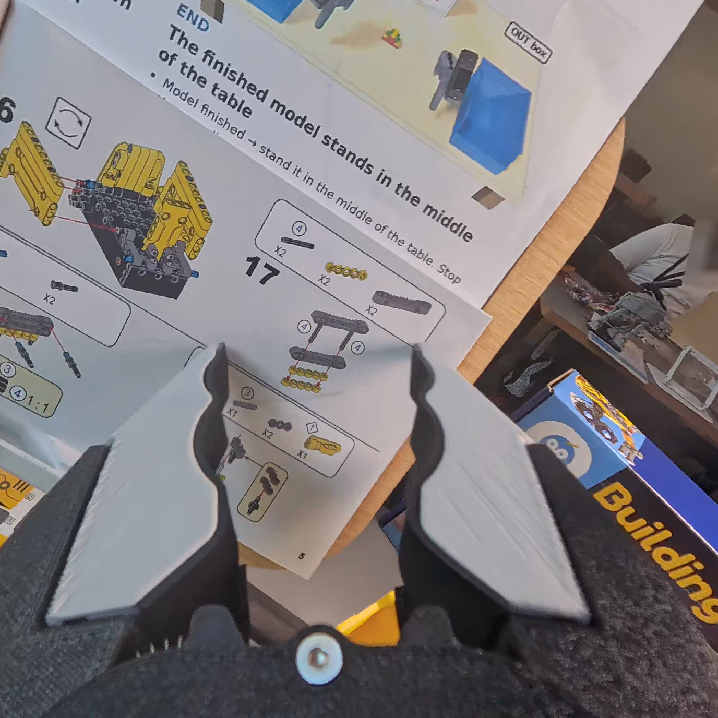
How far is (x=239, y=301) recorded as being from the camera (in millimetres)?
146

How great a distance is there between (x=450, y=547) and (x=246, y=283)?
110 mm

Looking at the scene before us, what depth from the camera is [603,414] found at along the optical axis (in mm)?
303

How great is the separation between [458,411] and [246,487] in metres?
0.093

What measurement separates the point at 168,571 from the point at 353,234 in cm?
11.7

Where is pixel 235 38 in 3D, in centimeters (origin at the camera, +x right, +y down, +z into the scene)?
(-4.0, -10.1, 13.9)

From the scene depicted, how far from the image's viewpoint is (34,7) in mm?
133

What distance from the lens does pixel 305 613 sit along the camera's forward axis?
317 mm

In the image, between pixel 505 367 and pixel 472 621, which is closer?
pixel 472 621

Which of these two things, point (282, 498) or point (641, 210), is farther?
point (641, 210)

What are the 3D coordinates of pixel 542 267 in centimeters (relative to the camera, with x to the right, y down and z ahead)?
(6.5, -3.1, 16.0)

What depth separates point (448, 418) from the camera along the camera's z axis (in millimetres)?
99

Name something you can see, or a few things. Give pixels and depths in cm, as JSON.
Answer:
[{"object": "printed sheet", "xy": [365, 21], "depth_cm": 14.1}, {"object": "blue kit box", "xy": [669, 536], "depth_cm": 25.9}]

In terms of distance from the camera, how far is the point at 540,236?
157 millimetres

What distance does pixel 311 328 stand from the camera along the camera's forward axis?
150 mm

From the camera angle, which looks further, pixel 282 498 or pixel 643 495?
pixel 643 495

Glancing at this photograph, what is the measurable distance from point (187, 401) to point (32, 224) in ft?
0.326

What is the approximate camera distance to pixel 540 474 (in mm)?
85
